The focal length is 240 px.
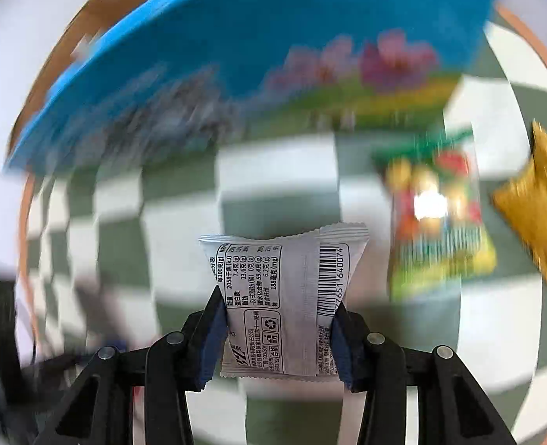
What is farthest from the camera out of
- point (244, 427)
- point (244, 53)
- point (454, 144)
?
point (244, 427)

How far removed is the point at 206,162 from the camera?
156 mm

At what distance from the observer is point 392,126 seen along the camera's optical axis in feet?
0.412

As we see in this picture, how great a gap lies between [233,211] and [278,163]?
0.132ft

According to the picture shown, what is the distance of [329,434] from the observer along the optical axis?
4.79 inches

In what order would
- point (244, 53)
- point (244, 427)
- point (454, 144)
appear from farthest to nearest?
point (244, 427) > point (454, 144) > point (244, 53)

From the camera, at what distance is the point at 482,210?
10.2 centimetres

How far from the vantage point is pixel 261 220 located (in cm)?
14.3

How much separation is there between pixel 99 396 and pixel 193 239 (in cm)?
12.2

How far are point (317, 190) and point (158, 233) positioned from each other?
0.118 meters

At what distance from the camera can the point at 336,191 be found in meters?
0.131

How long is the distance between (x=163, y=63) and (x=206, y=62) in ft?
0.058

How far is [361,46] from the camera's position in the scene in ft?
0.225

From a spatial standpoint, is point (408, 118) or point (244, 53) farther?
point (408, 118)

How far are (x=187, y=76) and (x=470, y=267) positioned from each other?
174 mm

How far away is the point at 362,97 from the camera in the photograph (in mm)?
104

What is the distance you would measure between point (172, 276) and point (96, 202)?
121mm

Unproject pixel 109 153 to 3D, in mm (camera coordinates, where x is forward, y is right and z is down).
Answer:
(144, -121, -52)

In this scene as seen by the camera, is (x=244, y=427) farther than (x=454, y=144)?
Yes

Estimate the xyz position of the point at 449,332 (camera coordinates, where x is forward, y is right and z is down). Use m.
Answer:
(0.105, 0.105, 0.065)

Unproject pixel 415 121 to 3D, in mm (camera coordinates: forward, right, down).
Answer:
(118, 85, -62)

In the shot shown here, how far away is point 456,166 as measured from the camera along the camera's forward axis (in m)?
0.108
